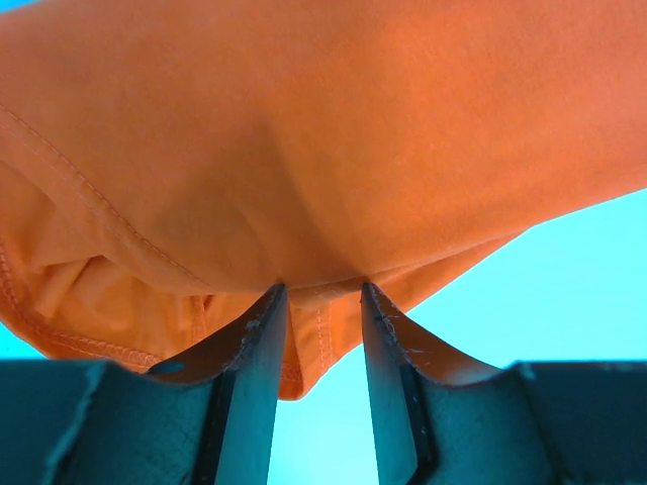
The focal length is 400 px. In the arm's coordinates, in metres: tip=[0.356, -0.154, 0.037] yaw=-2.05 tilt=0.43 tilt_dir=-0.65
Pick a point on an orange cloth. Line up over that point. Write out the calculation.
Orange cloth: at (203, 152)
Spot straight below the gripper: (321, 288)
Gap right in the picture ≈ -0.035 m
Gap up in the picture ≈ 0.055 m
Picture right, in the arm's axes = (cos(yaw), sin(yaw)) = (cos(-2.05), sin(-2.05)) = (-0.461, -0.887)
Picture up, in the arm's axes = (-sin(yaw), cos(yaw)) = (0.887, -0.461)
Move = gap right × picture right + gap up × picture up = -0.035 × (-0.461, -0.887) + 0.055 × (0.887, -0.461) = (0.065, 0.006) m
New position = tip + move = (0.356, -0.154) + (0.065, 0.006) = (0.421, -0.148) m
Distance to move = √(0.065² + 0.006²) = 0.065 m
Lined up before the move (within 0.02 m)? 0.065 ≥ 0.02, so no
